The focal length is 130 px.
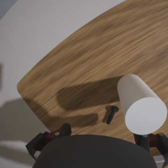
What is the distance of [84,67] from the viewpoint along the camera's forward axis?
0.145 meters

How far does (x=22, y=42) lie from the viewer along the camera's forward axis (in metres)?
0.150

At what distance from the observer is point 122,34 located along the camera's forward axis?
12.7cm

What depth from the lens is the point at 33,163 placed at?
22.4cm

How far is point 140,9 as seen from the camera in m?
0.115

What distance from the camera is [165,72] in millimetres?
129

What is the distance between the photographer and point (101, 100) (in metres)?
0.153

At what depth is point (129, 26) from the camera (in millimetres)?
123

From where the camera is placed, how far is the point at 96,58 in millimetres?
140
